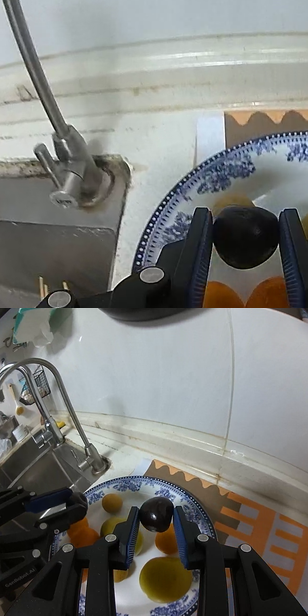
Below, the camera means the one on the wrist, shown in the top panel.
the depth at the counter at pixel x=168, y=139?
It's 0.256 m away.
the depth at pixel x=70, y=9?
It's 0.243 m away.
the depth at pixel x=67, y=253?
It's 0.223 m away.
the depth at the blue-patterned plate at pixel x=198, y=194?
It's 0.196 m away.
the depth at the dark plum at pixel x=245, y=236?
It's 0.109 m away.
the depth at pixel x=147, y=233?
It's 0.182 m away.
